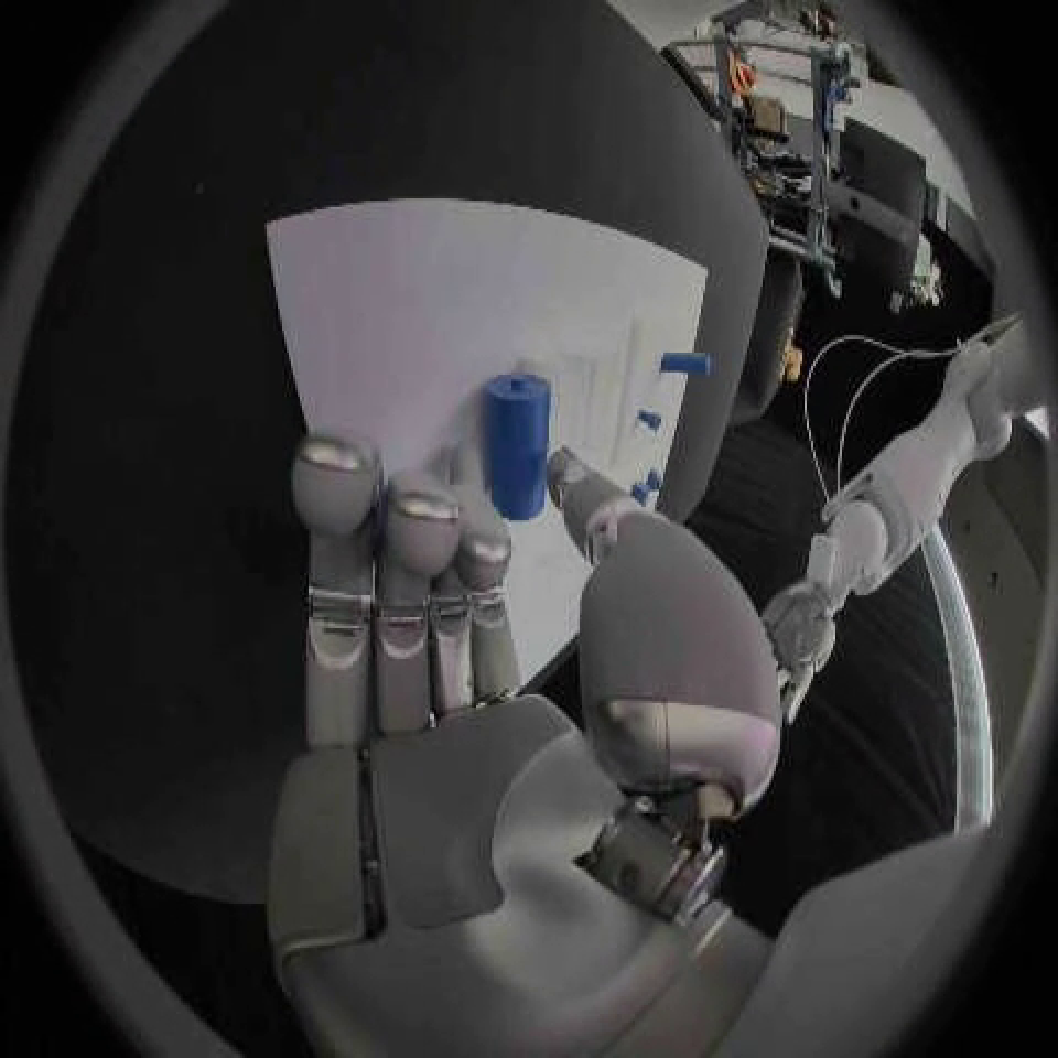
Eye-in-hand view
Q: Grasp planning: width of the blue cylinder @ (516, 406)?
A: 3.0 centimetres.
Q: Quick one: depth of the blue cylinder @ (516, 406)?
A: 12.4 centimetres.
